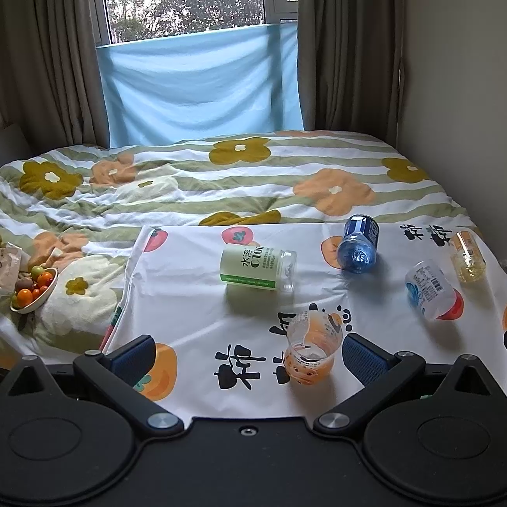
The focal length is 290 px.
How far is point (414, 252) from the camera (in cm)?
48.5
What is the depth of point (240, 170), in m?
1.080
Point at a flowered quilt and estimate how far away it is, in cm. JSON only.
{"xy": [216, 183], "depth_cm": 103.0}
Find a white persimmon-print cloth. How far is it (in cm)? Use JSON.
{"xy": [192, 296], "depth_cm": 44.8}
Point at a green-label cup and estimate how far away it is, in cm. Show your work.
Position in the image: (259, 267)
Opposite edges: (220, 262), (293, 272)
Span in the image = √((293 - 220)² + (272 - 262)²) = 74 px
True span ≈ 10.8 cm
Distance from the camera = focal length × true span / span in the image = 290 × 10.8 / 74 = 42.3 cm
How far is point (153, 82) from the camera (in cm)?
130.9
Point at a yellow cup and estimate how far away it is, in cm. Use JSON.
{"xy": [468, 256], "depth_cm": 40.7}
